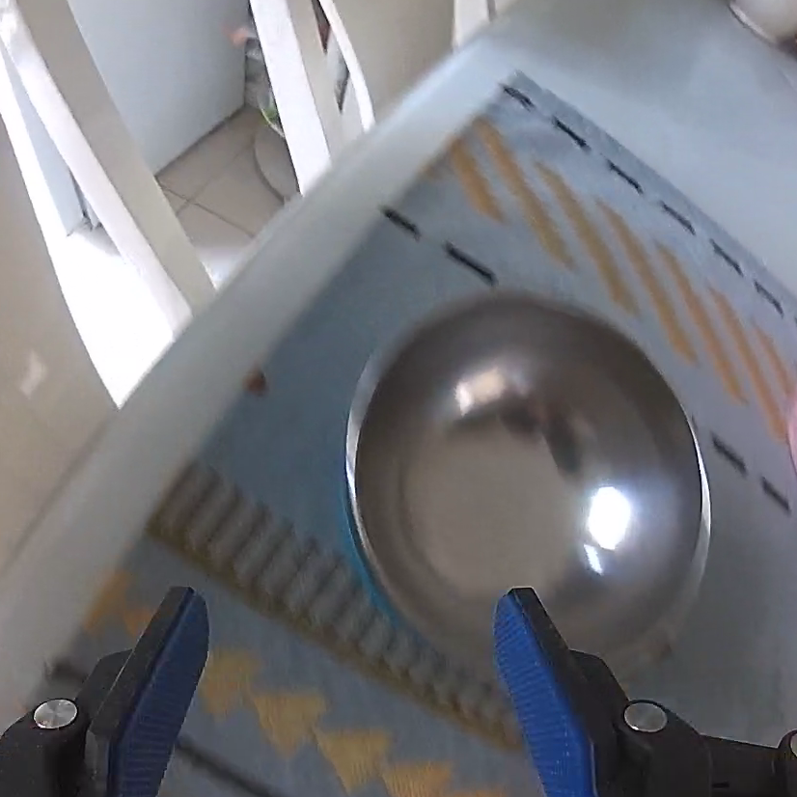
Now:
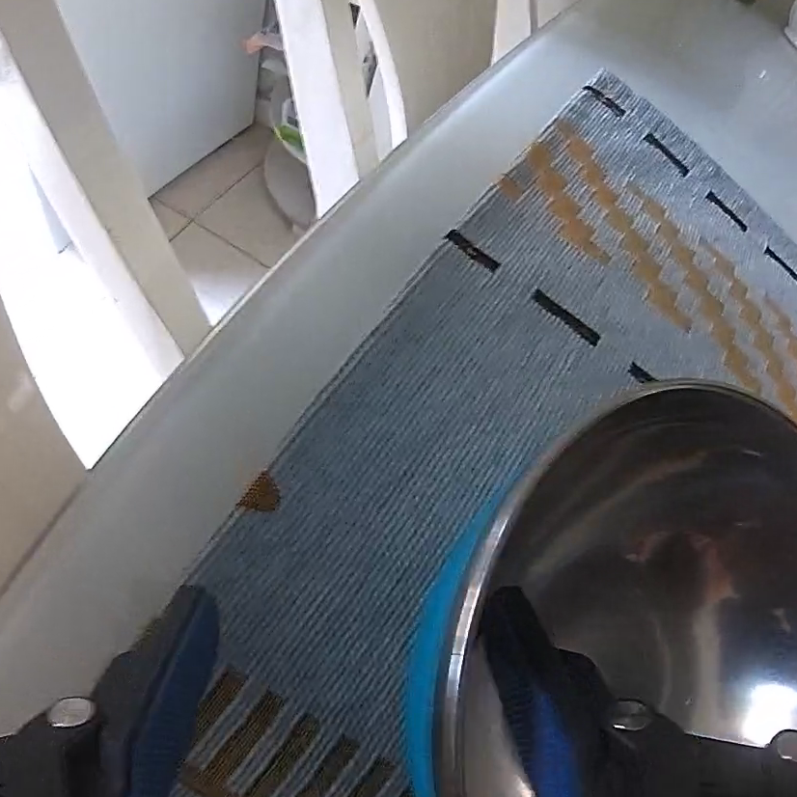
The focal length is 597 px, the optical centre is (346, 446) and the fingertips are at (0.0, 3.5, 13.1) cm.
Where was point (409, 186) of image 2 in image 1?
[356, 178]
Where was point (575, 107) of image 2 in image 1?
[491, 104]
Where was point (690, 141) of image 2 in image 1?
[590, 123]
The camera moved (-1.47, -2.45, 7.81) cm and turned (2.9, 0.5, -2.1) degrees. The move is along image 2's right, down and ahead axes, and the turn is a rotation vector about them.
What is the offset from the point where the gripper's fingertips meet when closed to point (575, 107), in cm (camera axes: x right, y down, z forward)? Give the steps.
In image 1: (491, 104)
Lens distortion: too large to triangulate
Depth ≈ 21.5 cm
Right of the camera ≈ 10.0 cm
Down from the camera ≈ -14.8 cm
Offset = (right, down, depth) - fingertips = (10.0, -14.8, 21.5) - (0.0, 3.5, 13.1) = (10.0, -18.3, 8.4) cm
Between the fingers? no
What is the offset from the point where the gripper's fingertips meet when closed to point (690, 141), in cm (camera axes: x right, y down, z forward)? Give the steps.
In image 1: (590, 123)
Lens distortion: too large to triangulate
Depth ≈ 22.3 cm
Right of the camera ≈ 16.5 cm
Down from the camera ≈ -14.6 cm
Offset = (right, down, depth) - fingertips = (16.5, -14.6, 22.3) - (0.0, 3.5, 13.1) = (16.5, -18.1, 9.2) cm
Between the fingers? no
